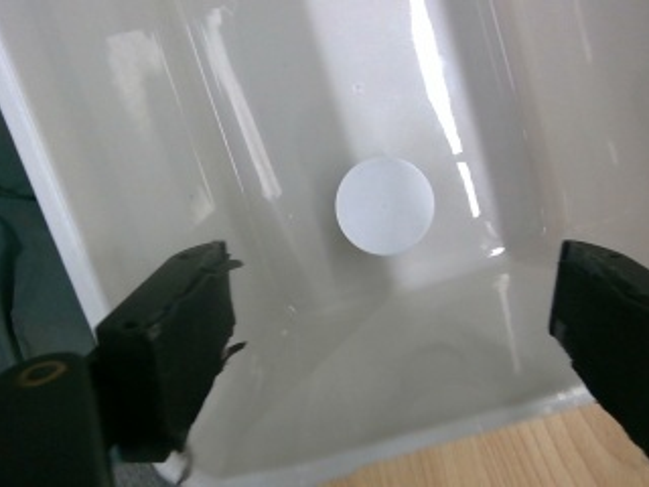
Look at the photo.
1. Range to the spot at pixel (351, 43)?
Approx. 0.221 m.
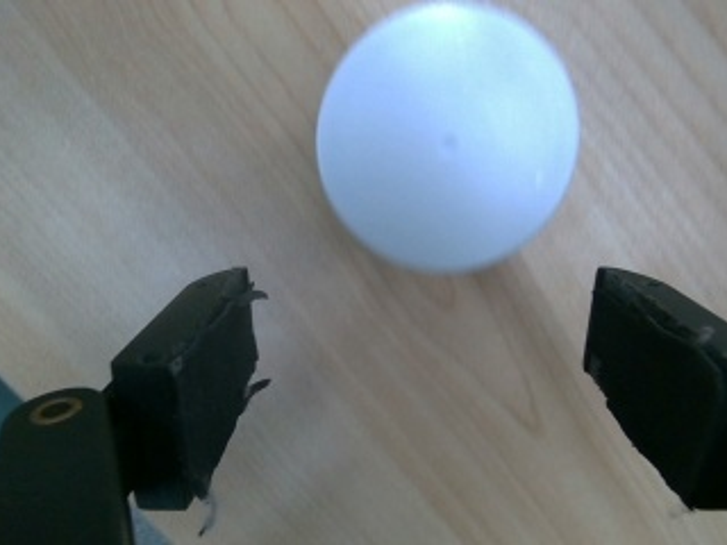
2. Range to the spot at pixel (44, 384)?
Approx. 0.150 m.
